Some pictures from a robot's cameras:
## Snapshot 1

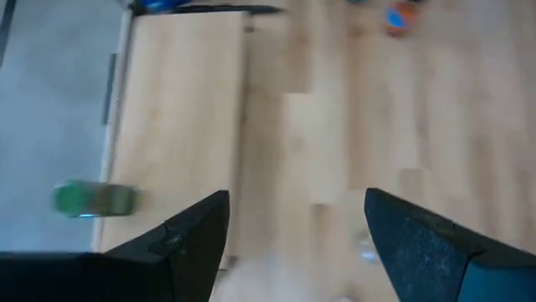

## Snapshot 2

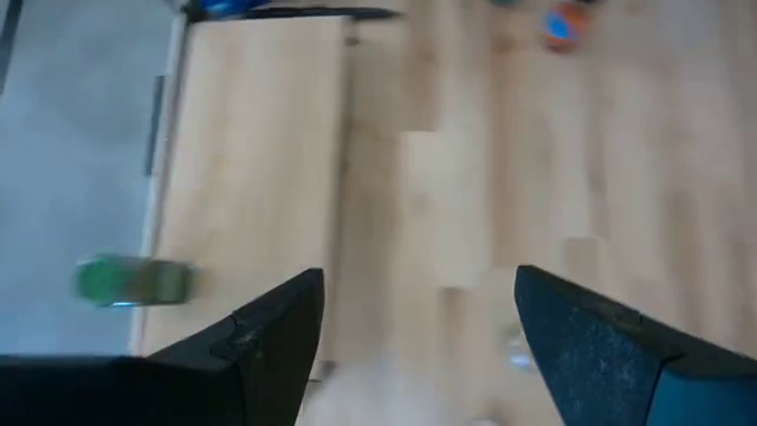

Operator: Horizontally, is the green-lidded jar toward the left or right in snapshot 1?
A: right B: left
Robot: B: left
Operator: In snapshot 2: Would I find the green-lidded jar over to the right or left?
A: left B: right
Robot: A: left
